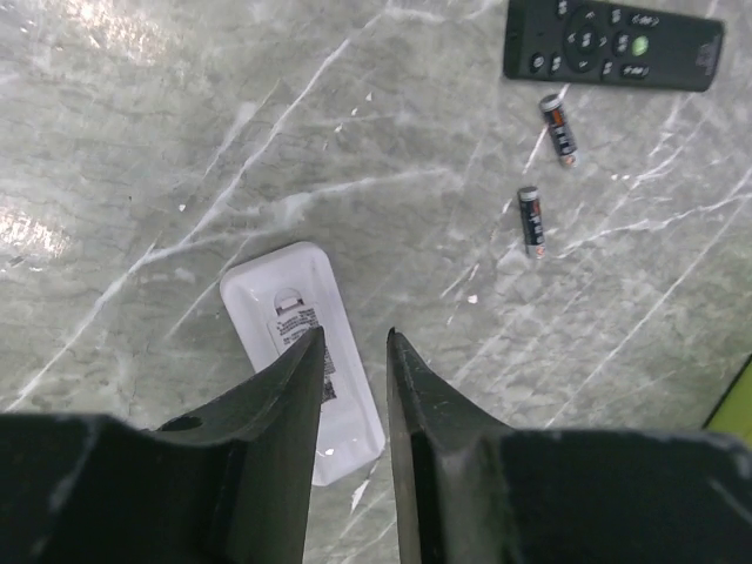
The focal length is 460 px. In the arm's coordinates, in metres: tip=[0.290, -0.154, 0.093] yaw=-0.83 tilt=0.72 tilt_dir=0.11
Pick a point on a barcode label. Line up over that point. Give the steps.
Barcode label: pixel (290, 326)
Where the gripper would land: (298, 286)
Gap right in the image ≈ -0.005 m
Gap up in the image ≈ -0.017 m
Image right, in the arm's axes = (cos(yaw), sin(yaw)) = (cos(-0.83), sin(-0.83)) = (0.675, -0.738)
Image up, in the arm's axes = (-sin(yaw), cos(yaw)) = (0.738, 0.675)
Move = gap right * image right + gap up * image up = -0.005 * (0.675, -0.738) + (-0.017) * (0.738, 0.675) = (-0.016, -0.008) m
Target = tip + move = (0.290, -0.154) + (-0.016, -0.008) = (0.274, -0.162) m
Distance to move = sqrt((-0.016)^2 + (-0.008)^2) = 0.018 m
Lined up to begin with (within 0.02 m)? 0.018 < 0.02, so yes
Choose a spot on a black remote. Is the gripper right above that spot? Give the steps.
Black remote: pixel (559, 40)
Where the gripper would land: (298, 286)
Gap right in the image ≈ 0.136 m
Gap up in the image ≈ 0.107 m
Image right, in the arm's axes = (cos(yaw), sin(yaw)) = (cos(-0.83), sin(-0.83)) = (0.675, -0.738)
Image up, in the arm's axes = (-sin(yaw), cos(yaw)) = (0.738, 0.675)
Move = gap right * image right + gap up * image up = 0.136 * (0.675, -0.738) + 0.107 * (0.738, 0.675) = (0.171, -0.028) m
Target = tip + move = (0.290, -0.154) + (0.171, -0.028) = (0.461, -0.182) m
Distance to move = sqrt(0.171^2 + (-0.028)^2) = 0.173 m
Lined up (within 0.02 m)? 0.173 >= 0.02, so no
